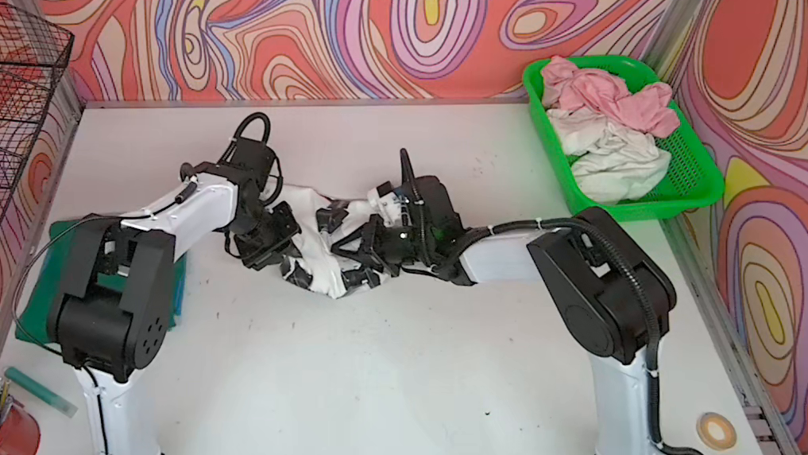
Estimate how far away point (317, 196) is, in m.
1.043
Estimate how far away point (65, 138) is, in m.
1.239
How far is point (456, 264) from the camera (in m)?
0.775
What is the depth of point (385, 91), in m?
1.278
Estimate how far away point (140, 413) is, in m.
0.606
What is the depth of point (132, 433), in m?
0.601
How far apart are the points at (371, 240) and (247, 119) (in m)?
0.260
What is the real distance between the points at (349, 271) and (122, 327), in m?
0.453
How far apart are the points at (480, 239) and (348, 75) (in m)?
0.599
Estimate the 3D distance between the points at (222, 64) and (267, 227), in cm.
48.5
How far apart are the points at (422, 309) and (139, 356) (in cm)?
52.7
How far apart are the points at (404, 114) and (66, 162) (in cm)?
70.5
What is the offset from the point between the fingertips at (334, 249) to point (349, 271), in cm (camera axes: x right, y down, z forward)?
2.2, 2.7, -5.2
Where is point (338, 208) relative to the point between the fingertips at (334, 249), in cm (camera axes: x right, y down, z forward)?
0.7, -6.4, 4.8
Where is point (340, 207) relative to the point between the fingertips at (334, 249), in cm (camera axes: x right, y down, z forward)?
1.0, -6.6, 5.2
